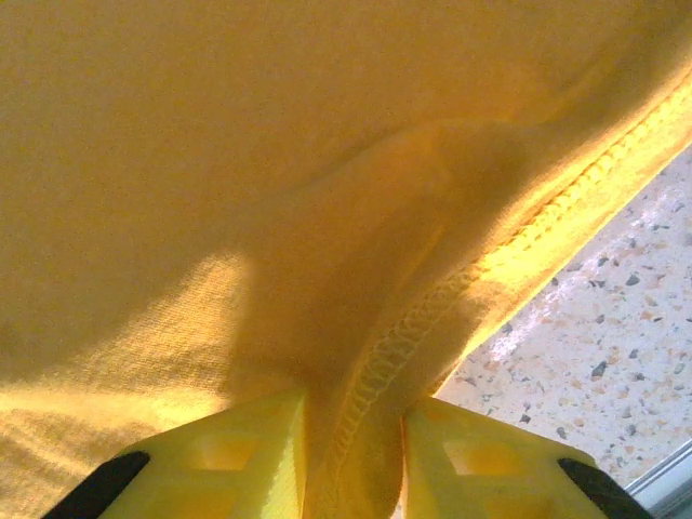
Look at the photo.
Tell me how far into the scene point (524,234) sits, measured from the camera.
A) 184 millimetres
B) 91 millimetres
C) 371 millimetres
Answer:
B) 91 millimetres
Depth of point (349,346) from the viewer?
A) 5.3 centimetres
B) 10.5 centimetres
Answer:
B) 10.5 centimetres
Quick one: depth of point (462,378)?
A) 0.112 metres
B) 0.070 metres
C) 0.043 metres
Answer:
A) 0.112 metres
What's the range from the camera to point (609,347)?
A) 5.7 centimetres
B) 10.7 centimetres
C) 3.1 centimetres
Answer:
B) 10.7 centimetres
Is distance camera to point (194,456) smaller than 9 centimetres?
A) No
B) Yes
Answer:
B) Yes
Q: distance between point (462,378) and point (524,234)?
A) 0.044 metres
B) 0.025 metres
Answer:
A) 0.044 metres
